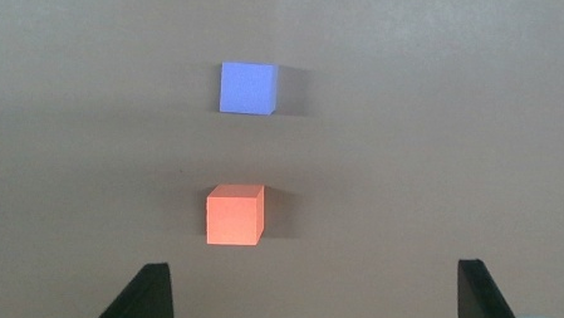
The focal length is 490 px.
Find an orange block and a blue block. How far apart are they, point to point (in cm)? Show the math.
Orange block: pixel (234, 204), depth ≈ 59.8 cm
Blue block: pixel (248, 83), depth ≈ 57.8 cm
Gap in the image plane ≈ 15.0 cm
Depth gap = 59.8 - 57.8 = 2.0 cm
Distance = sqrt(gap in the image plane^2 + depth gap^2) = sqrt(15.0^2 + 2.0^2) = 15.1 cm
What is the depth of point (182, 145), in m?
0.65
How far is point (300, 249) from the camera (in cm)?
66.6
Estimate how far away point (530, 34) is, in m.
0.64
